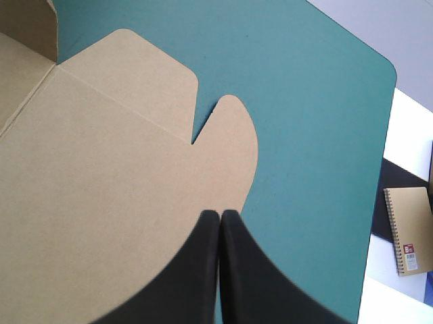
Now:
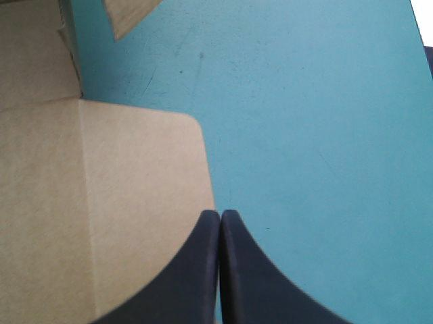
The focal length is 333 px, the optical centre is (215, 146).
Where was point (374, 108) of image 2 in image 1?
[314, 253]
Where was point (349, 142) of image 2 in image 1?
hidden
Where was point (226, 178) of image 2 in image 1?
hidden
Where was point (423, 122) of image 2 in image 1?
[345, 276]
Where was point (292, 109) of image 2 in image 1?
hidden
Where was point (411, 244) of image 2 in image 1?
out of view
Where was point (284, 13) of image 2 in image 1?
[277, 130]
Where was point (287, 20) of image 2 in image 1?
[277, 139]
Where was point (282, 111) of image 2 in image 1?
hidden
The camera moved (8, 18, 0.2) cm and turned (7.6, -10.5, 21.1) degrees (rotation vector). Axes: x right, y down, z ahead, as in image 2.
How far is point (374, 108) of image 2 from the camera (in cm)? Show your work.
Match in image 1: (314, 253)
Lens distortion: small
Without the rotation = (314, 253) rotated by (-7.6, 10.5, -21.1) degrees = (437, 253)
Disparity in y = 253 − 108 = 145 px
Pixels from centre = 253 − 146 = 107 px
Depth = (focal length × move down − pixels from centre × move ahead) ÷ disparity = (333 × 18 − 107 × 0.2) ÷ 145 = (5994 − 21.4) ÷ 145 = 5972.6 ÷ 145 = 41.2 cm
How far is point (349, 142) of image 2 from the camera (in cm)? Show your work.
Match in image 1: hidden, so can't triangulate
Estimated depth ≈ 38.7 cm
